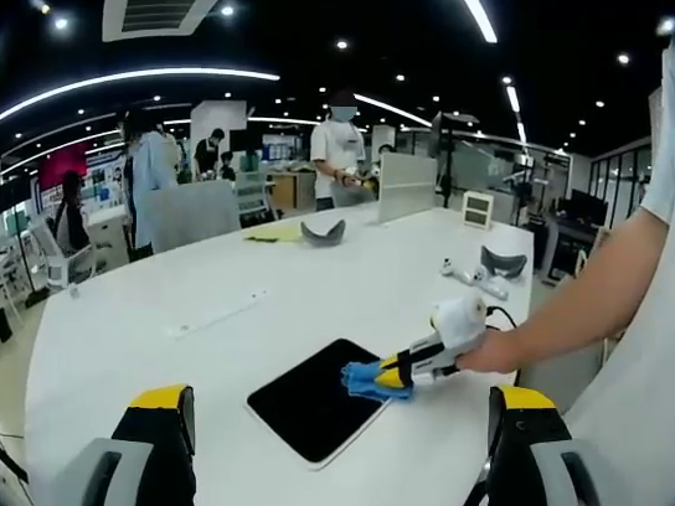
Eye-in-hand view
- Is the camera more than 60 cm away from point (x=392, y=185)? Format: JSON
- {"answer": true}
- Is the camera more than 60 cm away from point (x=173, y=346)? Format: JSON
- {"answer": false}
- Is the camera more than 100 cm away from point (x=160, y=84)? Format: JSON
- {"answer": true}
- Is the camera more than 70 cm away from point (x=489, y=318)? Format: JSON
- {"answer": false}
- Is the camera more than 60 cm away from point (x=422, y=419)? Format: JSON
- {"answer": false}
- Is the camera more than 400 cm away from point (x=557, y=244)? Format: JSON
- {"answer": false}
